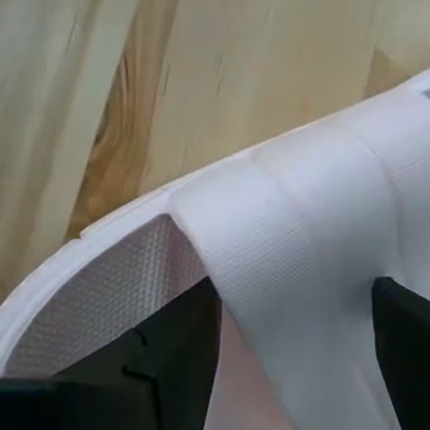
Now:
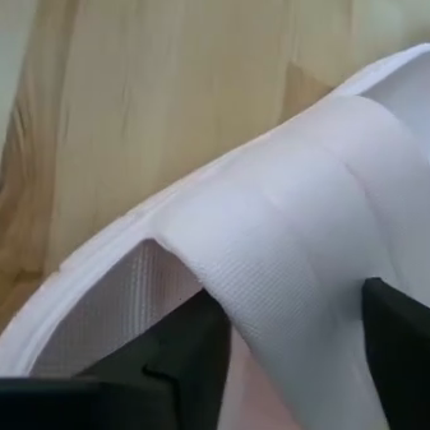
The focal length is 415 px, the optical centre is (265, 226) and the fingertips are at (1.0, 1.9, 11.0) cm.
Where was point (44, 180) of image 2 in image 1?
[140, 135]
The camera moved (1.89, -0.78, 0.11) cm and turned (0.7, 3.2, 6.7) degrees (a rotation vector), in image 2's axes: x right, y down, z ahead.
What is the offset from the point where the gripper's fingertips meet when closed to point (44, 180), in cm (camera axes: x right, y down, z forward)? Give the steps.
Match in image 1: (140, 135)
Lens distortion: small
Without the rotation = (140, 135) rotated by (-0.7, -3.2, -6.7) degrees = (105, 155)
Shift in x = 105 - 44 = 61 px
Pixels from centre = 105 - 265 = -160 px
Depth = (focal length * move right - pixels from centre * move ahead) / shift = (415 * 1.89 - (-160) * 0.11) / 61 = (784.35 - (-17.6)) / 61 = 801.95 / 61 = 13.1 cm
Right of the camera = (x - centre x) * depth / focal length = (44 - 265) * 13.1 / 415 = -7.0 cm
Down from the camera = (y - centre y) * depth / focal length = (180 - 226) * 13.1 / 415 = -1.5 cm
Offset = (right, down, depth) - fingertips = (-7.0, -1.5, 13.1) - (1.0, 1.9, 11.0) = (-8.0, -3.4, 2.1) cm
Between the fingers? no
